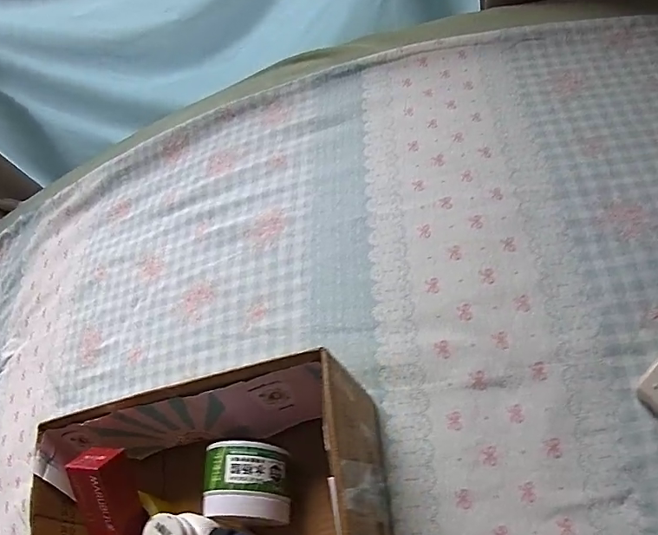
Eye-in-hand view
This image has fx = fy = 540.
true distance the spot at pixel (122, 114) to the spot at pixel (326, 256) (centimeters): 71.4
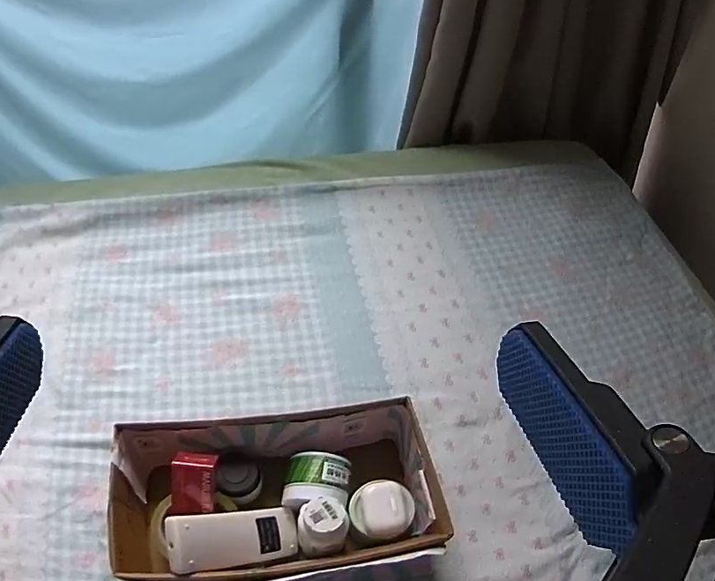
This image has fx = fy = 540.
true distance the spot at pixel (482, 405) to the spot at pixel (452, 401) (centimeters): 3.8
